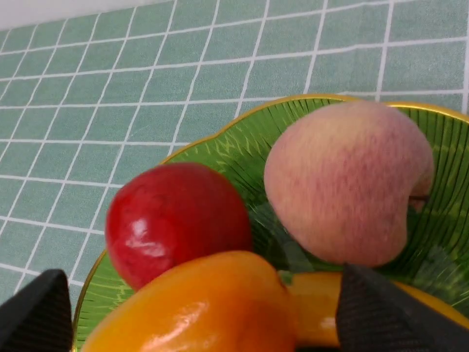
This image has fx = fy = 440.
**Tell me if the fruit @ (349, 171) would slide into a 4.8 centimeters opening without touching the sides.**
No.

